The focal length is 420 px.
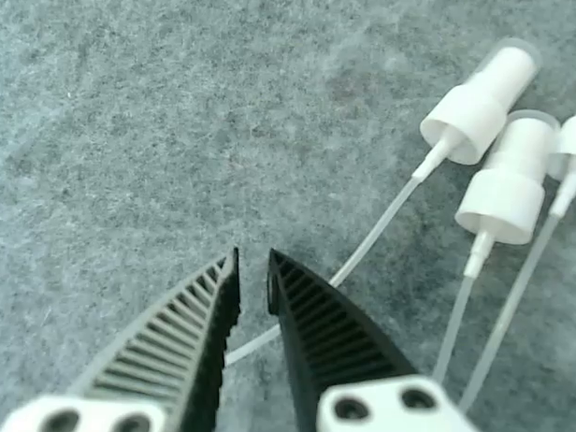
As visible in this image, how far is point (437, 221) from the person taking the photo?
0.472ft

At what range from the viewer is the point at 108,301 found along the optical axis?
0.477 feet

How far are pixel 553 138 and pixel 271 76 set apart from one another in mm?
96

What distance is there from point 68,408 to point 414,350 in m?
0.10

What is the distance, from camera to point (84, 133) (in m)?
0.16

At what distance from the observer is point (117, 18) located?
0.17 meters

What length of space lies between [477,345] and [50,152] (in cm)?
16.4

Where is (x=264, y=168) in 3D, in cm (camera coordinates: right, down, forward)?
(-0.9, -1.7, 15.1)

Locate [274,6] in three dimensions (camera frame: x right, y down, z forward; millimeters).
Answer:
(-5, -80, 163)

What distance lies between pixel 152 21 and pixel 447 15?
0.11 meters

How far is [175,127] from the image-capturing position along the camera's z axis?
156 mm

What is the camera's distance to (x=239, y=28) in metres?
0.16

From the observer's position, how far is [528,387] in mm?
133

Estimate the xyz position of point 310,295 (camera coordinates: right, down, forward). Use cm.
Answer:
(0.6, 2.0, 10.6)

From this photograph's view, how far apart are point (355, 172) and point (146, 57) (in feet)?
0.30

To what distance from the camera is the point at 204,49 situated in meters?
0.16

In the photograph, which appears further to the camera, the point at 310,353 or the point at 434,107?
the point at 434,107

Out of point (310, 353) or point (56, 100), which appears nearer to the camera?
point (310, 353)

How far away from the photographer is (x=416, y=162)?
0.486ft

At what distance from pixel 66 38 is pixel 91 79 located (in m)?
0.02

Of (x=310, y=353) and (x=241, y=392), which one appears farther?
(x=241, y=392)
